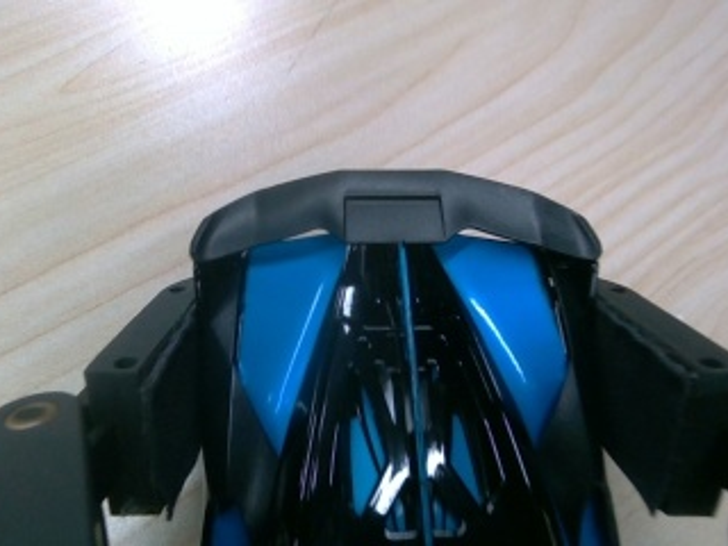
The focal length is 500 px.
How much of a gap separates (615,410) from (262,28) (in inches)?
5.42

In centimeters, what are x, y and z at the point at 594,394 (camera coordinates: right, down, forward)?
(3.6, 1.9, 7.8)

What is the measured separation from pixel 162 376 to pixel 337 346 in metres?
0.025

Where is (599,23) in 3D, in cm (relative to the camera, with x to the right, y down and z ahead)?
(7.6, -8.0, 16.2)

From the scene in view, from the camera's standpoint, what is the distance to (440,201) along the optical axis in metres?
0.078

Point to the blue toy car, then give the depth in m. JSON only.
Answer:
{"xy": [394, 376], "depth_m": 0.071}

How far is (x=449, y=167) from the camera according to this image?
13.2 centimetres

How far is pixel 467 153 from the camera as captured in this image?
135 mm

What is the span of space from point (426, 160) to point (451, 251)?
6.2 centimetres

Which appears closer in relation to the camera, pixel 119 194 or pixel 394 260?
pixel 394 260

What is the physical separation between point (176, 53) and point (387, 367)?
0.391 feet

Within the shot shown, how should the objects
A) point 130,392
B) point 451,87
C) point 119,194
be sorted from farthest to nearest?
point 451,87
point 119,194
point 130,392

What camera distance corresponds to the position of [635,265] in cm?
12.5

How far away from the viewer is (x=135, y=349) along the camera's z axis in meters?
0.067

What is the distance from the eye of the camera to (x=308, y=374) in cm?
7.1

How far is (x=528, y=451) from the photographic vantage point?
0.225 ft

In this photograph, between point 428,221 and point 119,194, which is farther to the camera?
point 119,194

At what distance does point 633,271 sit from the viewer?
124 mm
